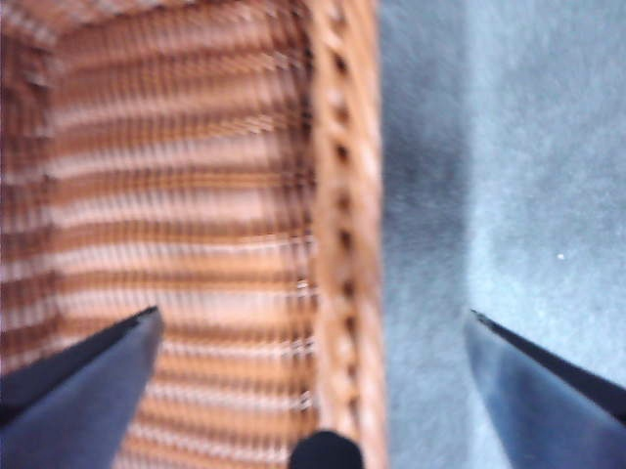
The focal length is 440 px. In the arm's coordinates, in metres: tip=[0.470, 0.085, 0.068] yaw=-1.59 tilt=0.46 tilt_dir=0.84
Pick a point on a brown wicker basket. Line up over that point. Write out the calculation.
Brown wicker basket: at (192, 149)
Where the gripper would land: (331, 309)
Error right in the image ≈ -0.068 m
Error up in the image ≈ 0.056 m
Image right, in the arm's axes = (cos(yaw), sin(yaw)) = (cos(-1.59), sin(-1.59)) = (-0.019, -1.000)
Image up, in the arm's axes = (-sin(yaw), cos(yaw)) = (1.000, -0.019)
Move = error right × image right + error up × image up = -0.068 × (-0.019, -1.000) + 0.056 × (1.000, -0.019) = (0.057, 0.067) m
New position = tip + move = (0.470, 0.085) + (0.057, 0.067) = (0.527, 0.152) m
Length of the move = √(0.057² + 0.067²) = 0.088 m
Already lined up (within 0.02 m)? 0.088 ≥ 0.02, so no
